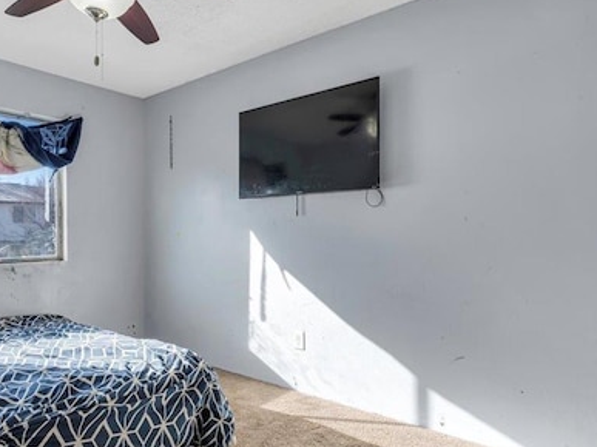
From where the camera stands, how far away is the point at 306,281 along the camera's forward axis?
3055 mm

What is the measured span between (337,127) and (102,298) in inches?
89.6

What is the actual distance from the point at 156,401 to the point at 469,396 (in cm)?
147

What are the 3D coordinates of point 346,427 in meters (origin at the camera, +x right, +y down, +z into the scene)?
(0.24, 1.06, 2.64)

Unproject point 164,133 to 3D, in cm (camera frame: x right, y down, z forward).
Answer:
(-108, -73, 393)

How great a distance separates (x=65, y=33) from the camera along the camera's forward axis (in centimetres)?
283

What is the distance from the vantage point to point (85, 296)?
3666 millimetres

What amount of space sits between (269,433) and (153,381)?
0.74 m

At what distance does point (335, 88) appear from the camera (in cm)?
283

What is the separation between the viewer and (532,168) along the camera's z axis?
2.28 m

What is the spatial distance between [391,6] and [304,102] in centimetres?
70

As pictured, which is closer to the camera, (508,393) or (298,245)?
(508,393)

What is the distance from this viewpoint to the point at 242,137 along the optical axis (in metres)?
3.29

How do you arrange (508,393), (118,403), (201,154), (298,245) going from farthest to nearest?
1. (201,154)
2. (298,245)
3. (508,393)
4. (118,403)

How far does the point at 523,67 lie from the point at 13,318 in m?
3.27

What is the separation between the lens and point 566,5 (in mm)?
2185

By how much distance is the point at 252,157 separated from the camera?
3.23 meters

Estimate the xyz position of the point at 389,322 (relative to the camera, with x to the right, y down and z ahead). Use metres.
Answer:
(0.48, 0.53, 2.71)

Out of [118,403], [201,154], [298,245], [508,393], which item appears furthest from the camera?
[201,154]

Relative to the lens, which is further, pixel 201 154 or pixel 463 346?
pixel 201 154

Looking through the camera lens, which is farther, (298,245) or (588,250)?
(298,245)

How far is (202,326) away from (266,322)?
0.65m

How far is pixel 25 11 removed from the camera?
80.7 inches
